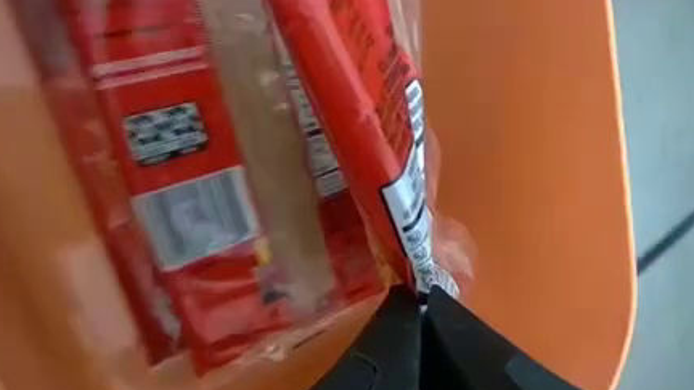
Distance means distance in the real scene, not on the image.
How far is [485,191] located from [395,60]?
0.417ft

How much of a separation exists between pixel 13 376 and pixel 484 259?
18.0 cm

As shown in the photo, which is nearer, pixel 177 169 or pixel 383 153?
pixel 383 153

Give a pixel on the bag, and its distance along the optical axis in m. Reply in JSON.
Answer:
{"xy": [342, 68], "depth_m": 0.083}

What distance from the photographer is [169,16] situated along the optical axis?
0.18 meters

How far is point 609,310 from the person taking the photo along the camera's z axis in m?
0.18

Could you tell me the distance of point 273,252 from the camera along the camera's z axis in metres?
0.21

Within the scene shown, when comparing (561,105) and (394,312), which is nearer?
(394,312)

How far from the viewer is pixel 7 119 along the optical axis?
17.2 cm

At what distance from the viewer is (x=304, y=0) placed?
78 millimetres

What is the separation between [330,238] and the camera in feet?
0.74

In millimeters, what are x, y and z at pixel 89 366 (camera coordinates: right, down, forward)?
(-95, 64, 194)

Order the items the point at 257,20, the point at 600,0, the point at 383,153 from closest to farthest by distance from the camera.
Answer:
the point at 383,153, the point at 600,0, the point at 257,20

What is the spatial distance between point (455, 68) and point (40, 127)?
0.484 feet

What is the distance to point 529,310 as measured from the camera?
20.4cm

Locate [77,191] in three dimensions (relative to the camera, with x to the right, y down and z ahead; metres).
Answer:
(-0.093, -0.001, 0.186)

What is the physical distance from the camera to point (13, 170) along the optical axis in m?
0.17

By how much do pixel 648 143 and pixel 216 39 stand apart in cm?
185.2
